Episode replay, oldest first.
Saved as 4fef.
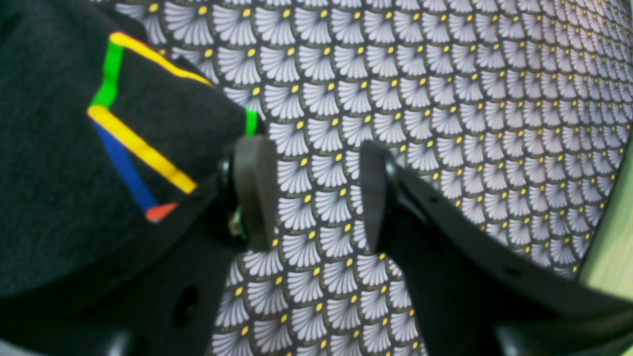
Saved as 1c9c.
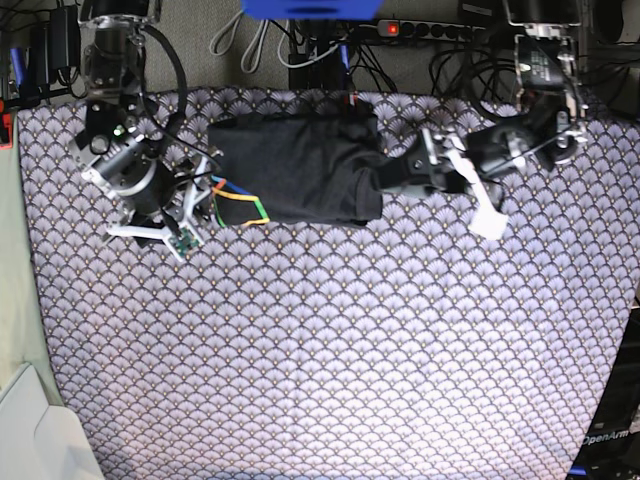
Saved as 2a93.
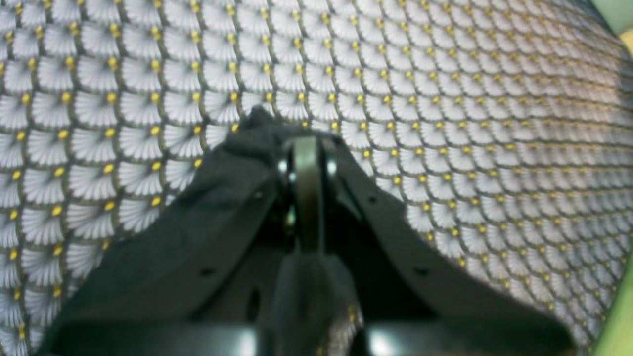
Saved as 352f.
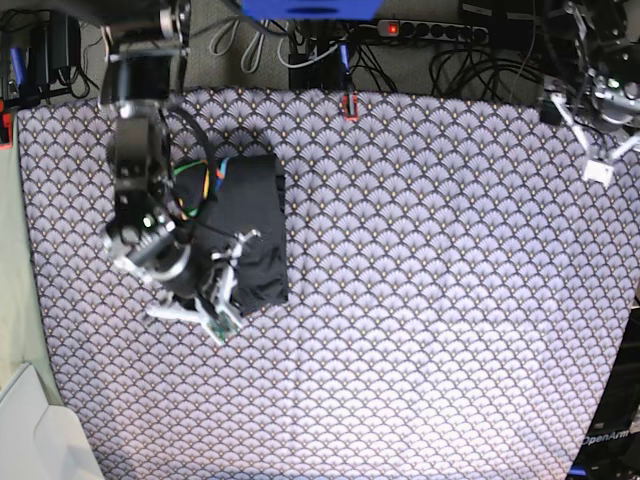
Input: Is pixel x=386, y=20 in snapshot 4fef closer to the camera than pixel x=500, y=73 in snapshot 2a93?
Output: Yep
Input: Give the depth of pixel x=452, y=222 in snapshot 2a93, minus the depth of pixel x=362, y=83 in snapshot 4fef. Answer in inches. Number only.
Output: 1.7
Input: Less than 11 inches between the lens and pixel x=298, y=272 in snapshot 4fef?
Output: Yep
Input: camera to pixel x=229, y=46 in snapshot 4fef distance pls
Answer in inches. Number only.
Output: 7.2
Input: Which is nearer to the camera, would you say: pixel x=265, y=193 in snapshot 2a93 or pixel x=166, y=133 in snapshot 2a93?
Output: pixel x=265, y=193 in snapshot 2a93
